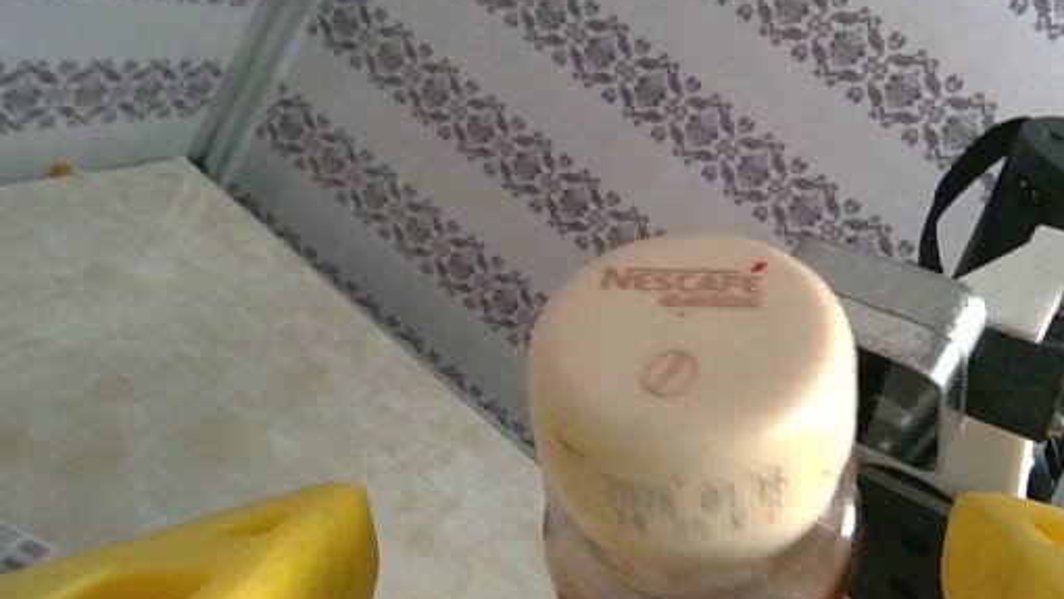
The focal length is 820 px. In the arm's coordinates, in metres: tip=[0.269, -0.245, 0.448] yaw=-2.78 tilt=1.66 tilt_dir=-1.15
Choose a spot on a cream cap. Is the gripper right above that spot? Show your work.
Cream cap: pixel (691, 380)
Spot straight below the gripper: (660, 529)
Offset right in the image ≈ -0.013 m, ignoring height (the point only appears right of the landing spot because of the viewpoint)
Offset up in the image ≈ -0.011 m, ignoring height (the point only appears above the landing spot because of the viewpoint)
Image right, in the arm's axes = (cos(yaw), sin(yaw)) = (cos(-2.78), sin(-2.78)) = (-0.935, -0.354)
Image up, in the arm's axes = (-sin(yaw), cos(yaw)) = (0.354, -0.935)
Move = offset right × image right + offset up × image up = -0.013 × (-0.935, -0.354) + (-0.011) × (0.354, -0.935) = (0.008, 0.015) m
Target = tip + move = (0.269, -0.245) + (0.008, 0.015) = (0.277, -0.230) m
Distance to move = √(0.008² + 0.015²) = 0.017 m
Lined up (within 0.02 m)? 0.017 < 0.02, so yes
